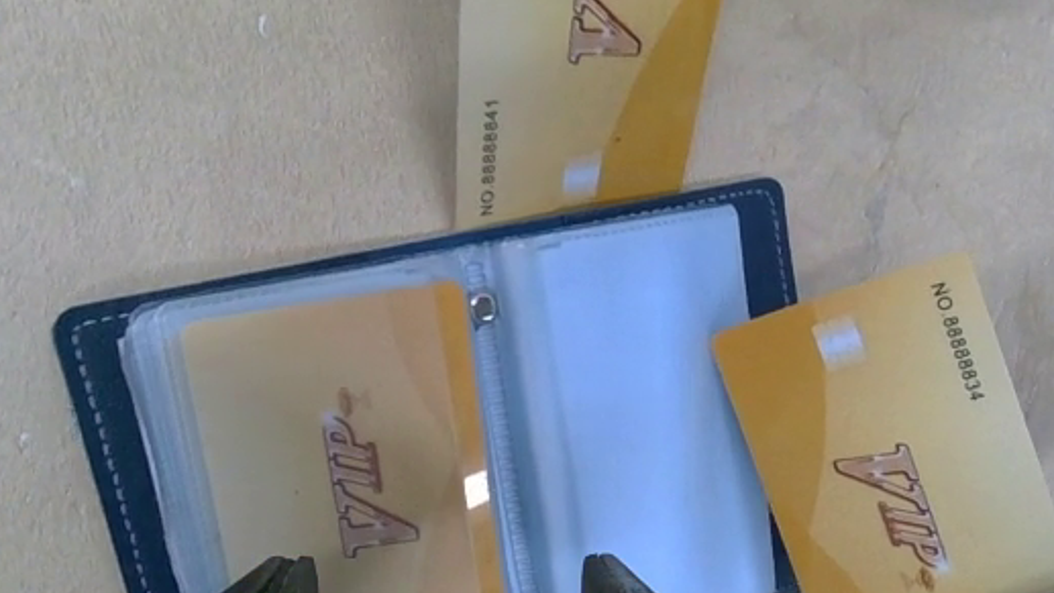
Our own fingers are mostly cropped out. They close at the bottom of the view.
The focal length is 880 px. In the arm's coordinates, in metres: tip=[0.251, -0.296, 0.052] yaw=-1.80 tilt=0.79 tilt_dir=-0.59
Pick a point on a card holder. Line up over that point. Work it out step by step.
Card holder: pixel (427, 414)
Spot straight below the gripper: (402, 537)
Gap right in the image ≈ 0.005 m
Gap up in the image ≈ 0.025 m
Image right, in the arm's axes = (cos(yaw), sin(yaw)) = (cos(-1.80), sin(-1.80)) = (-0.227, -0.974)
Image up, in the arm's axes = (-sin(yaw), cos(yaw)) = (0.974, -0.227)
Move = gap right · image right + gap up · image up = 0.005 · (-0.227, -0.974) + 0.025 · (0.974, -0.227) = (0.023, -0.011) m
New position = tip + move = (0.251, -0.296) + (0.023, -0.011) = (0.274, -0.307) m
Distance to move = √(0.023² + (-0.011)²) = 0.025 m
Lined up before the move (within 0.02 m)? 0.025 ≥ 0.02, so no
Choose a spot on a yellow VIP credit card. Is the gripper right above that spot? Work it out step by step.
Yellow VIP credit card: pixel (865, 373)
Spot straight below the gripper: (402, 537)
Gap right in the image ≈ 0.091 m
Gap up in the image ≈ 0.033 m
Image right, in the arm's axes = (cos(yaw), sin(yaw)) = (cos(-1.80), sin(-1.80)) = (-0.227, -0.974)
Image up, in the arm's axes = (-sin(yaw), cos(yaw)) = (0.974, -0.227)
Move = gap right · image right + gap up · image up = 0.091 · (-0.227, -0.974) + 0.033 · (0.974, -0.227) = (0.011, -0.096) m
New position = tip + move = (0.251, -0.296) + (0.011, -0.096) = (0.262, -0.392) m
Distance to move = √(0.011² + (-0.096)²) = 0.097 m
Lined up (within 0.02 m)? 0.097 ≥ 0.02, so no
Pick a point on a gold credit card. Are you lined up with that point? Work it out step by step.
Gold credit card: pixel (590, 3)
Spot straight below the gripper: (402, 537)
Gap right in the image ≈ 0.031 m
Gap up in the image ≈ 0.102 m
Image right, in the arm's axes = (cos(yaw), sin(yaw)) = (cos(-1.80), sin(-1.80)) = (-0.227, -0.974)
Image up, in the arm's axes = (-sin(yaw), cos(yaw)) = (0.974, -0.227)
Move = gap right · image right + gap up · image up = 0.031 · (-0.227, -0.974) + 0.102 · (0.974, -0.227) = (0.092, -0.053) m
New position = tip + move = (0.251, -0.296) + (0.092, -0.053) = (0.343, -0.349) m
Distance to move = √(0.092² + (-0.053)²) = 0.106 m
Lined up (within 0.02 m)? 0.106 ≥ 0.02, so no
